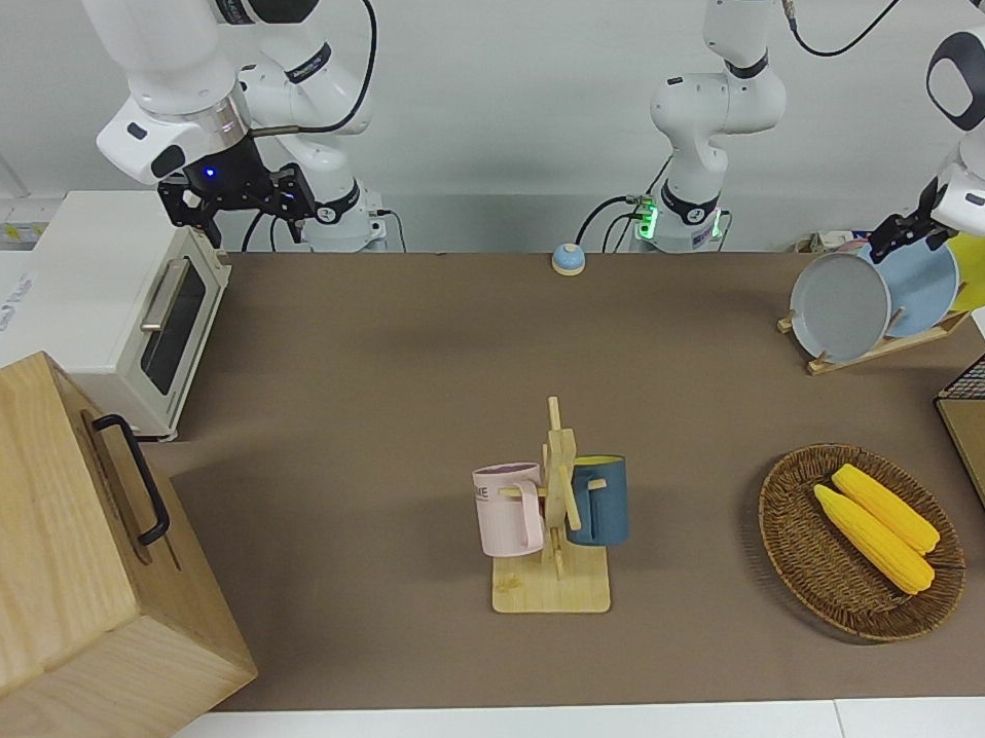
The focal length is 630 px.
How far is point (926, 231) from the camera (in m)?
0.864
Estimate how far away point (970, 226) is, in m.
0.750
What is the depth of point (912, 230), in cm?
86.8
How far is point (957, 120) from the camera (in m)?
0.727
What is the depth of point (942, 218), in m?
0.761
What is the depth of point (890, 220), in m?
0.859
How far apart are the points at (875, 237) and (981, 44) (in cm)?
26.7
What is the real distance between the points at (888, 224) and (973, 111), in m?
0.183
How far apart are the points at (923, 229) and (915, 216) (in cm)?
2.9
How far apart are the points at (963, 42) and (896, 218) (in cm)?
22.2
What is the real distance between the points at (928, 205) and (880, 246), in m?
0.079
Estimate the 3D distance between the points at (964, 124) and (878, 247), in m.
0.198
